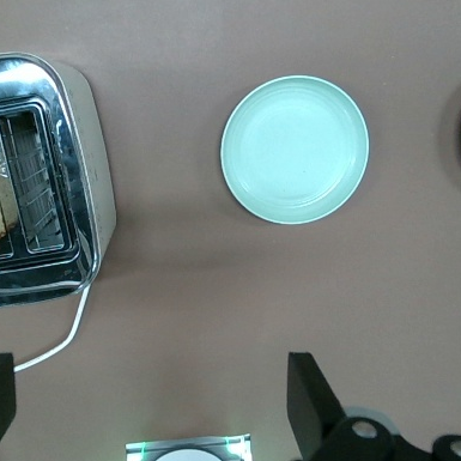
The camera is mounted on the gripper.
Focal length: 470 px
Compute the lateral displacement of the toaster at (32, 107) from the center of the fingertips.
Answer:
Left by 130 mm
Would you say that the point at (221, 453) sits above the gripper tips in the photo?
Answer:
No
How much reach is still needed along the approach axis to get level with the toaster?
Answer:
About 281 mm
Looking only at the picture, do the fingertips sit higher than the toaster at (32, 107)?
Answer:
No
